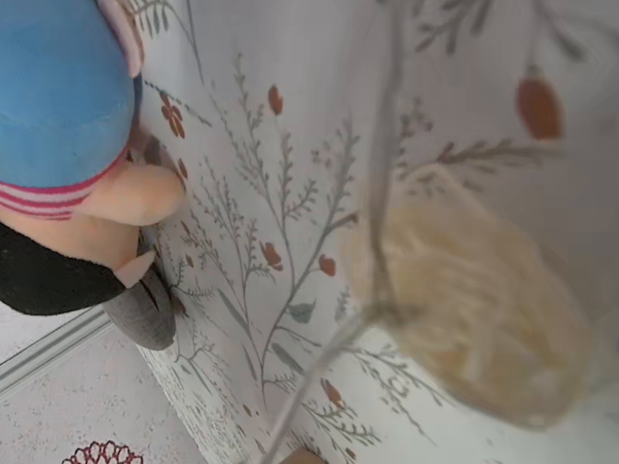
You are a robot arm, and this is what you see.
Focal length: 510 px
Query: Camera-to-point at (36, 262) range (meters)? Leave out the unit.
Result: 0.214
Query: Which is closest to the camera between the point at (329, 180) and the point at (151, 138)?
Result: point at (329, 180)
Query: Which is further into the scene, the point at (104, 228) or the point at (582, 285)?
Result: point at (104, 228)
Query: Is the point at (613, 306) less than 0.049 m out from the lens? Answer yes or no.
Result: no
